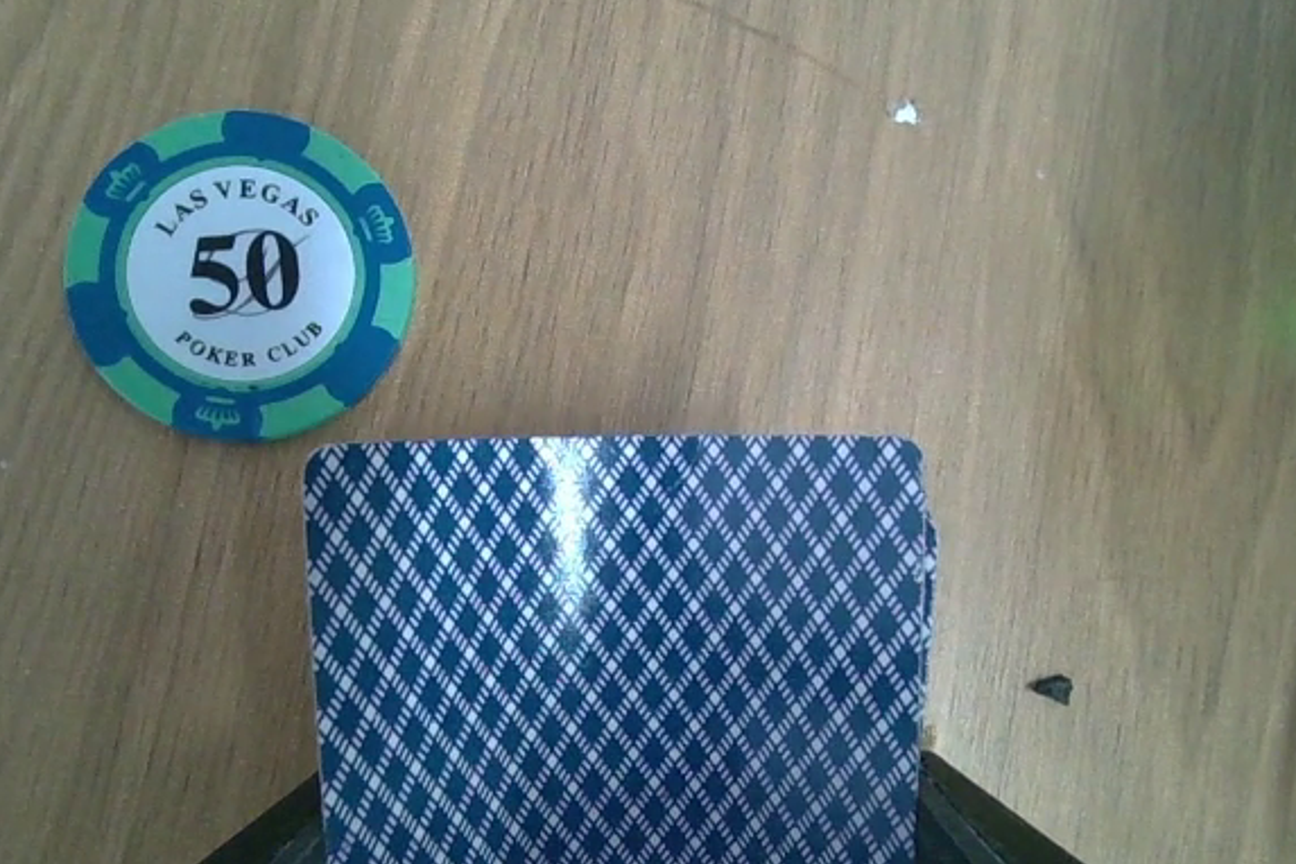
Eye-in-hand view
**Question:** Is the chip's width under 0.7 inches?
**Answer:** no

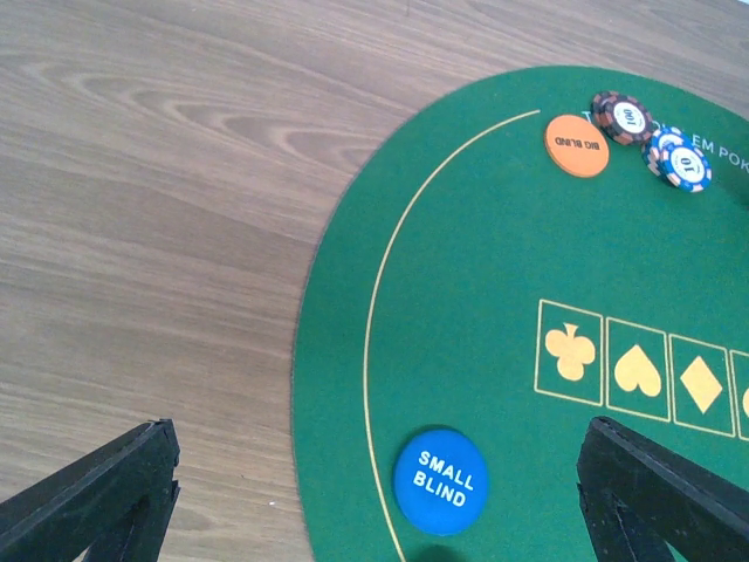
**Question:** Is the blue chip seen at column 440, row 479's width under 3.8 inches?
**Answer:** yes

